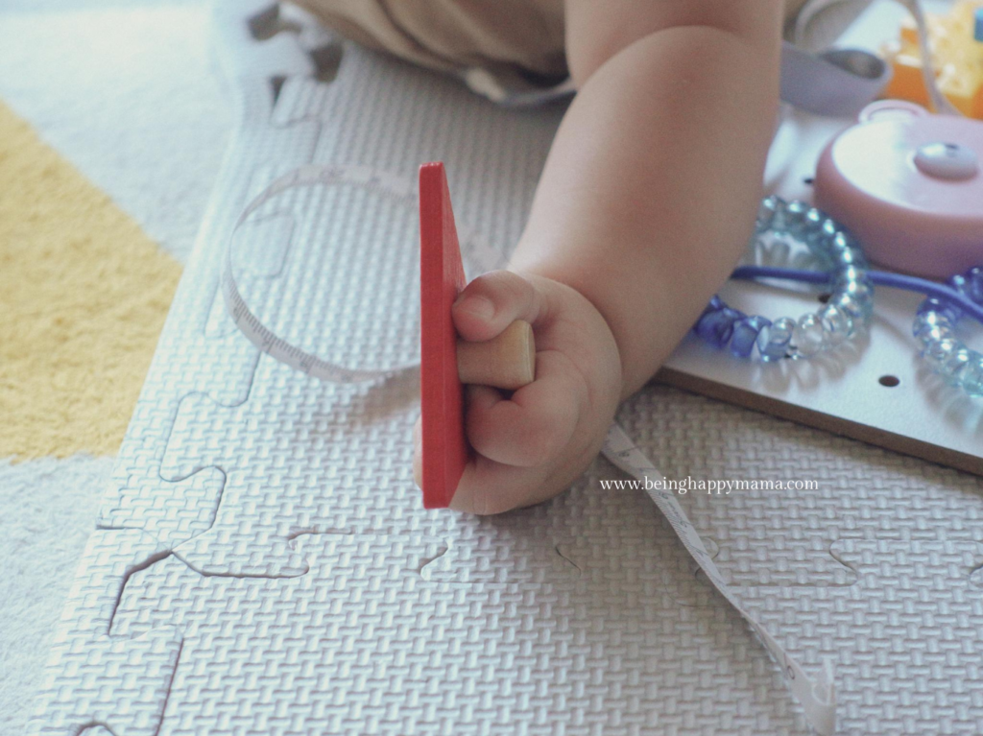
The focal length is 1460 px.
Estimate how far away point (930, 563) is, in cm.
34.6
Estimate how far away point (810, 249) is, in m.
0.42
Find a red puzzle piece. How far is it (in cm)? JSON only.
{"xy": [441, 339], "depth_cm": 30.4}
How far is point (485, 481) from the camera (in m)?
0.34
